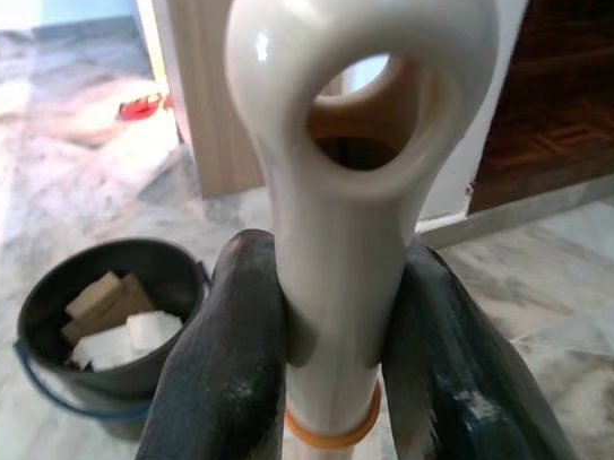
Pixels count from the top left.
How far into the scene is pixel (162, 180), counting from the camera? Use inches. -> about 57 in
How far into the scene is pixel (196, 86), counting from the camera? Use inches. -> about 45 in
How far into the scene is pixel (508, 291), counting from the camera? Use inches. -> about 42 in
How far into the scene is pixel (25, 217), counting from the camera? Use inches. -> about 52 in
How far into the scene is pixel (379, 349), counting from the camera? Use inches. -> about 3 in
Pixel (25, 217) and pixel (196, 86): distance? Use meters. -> about 0.65 m
